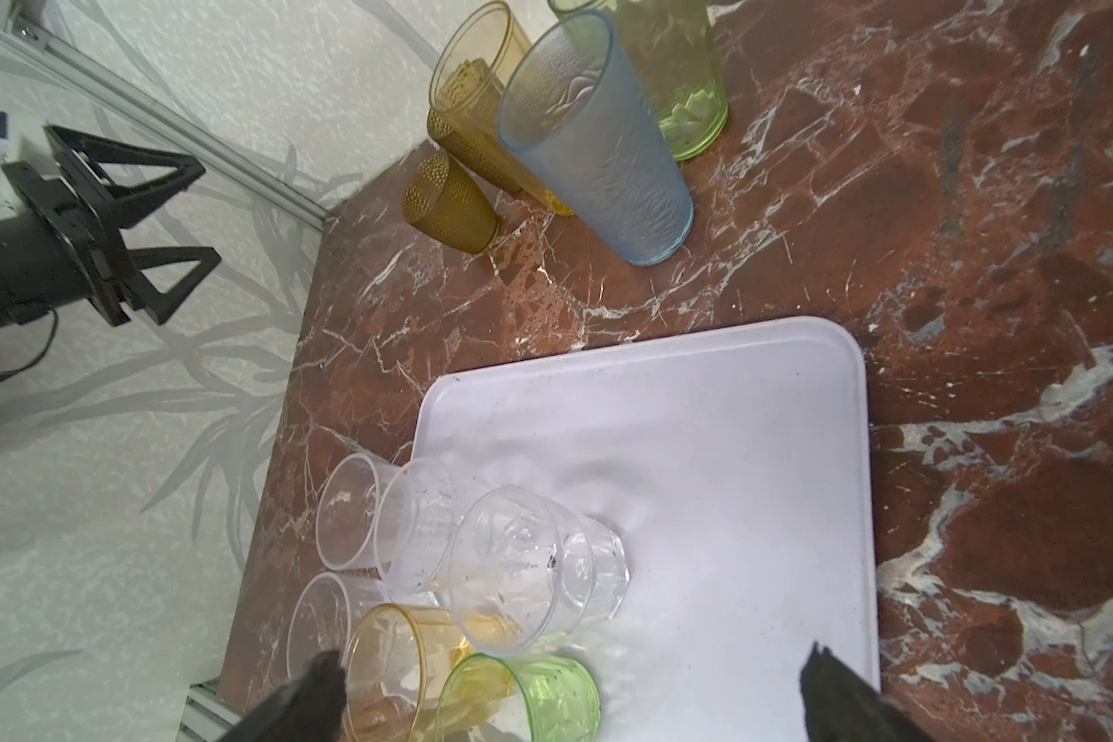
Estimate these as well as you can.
**To pick up the tall blue-grey tumbler, how wide is it across? Tell me briefly.**
Close to 3.1 inches.

**How far do you reckon the tall blue-grey tumbler at <578, 126> is from the tray at <700, 438>? Tell me briefly.**
About 7.3 inches, straight-line.

**What depth would a depth sensor at the camera report for the tray? Tell me briefly.**
11.8 inches from the camera.

